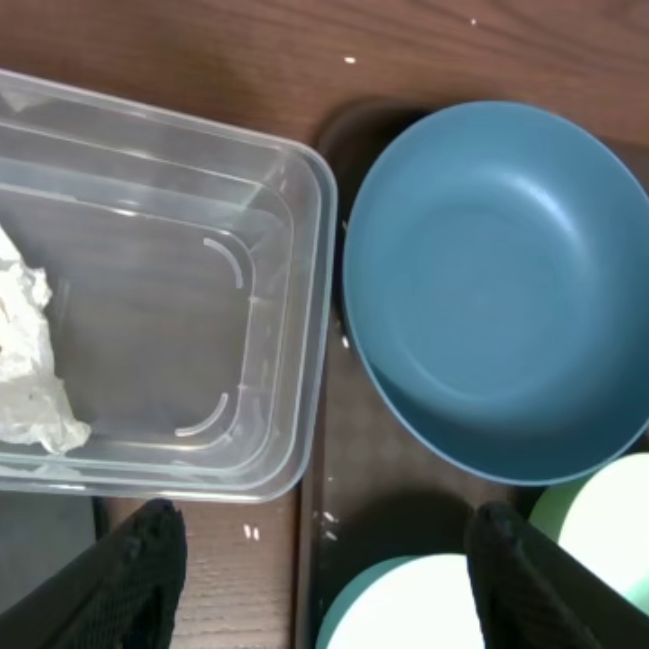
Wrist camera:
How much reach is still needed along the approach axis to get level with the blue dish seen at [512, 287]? 25.7 centimetres.
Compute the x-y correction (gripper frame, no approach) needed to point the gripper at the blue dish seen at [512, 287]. Right: 11.4 centimetres / down: 6.2 centimetres.
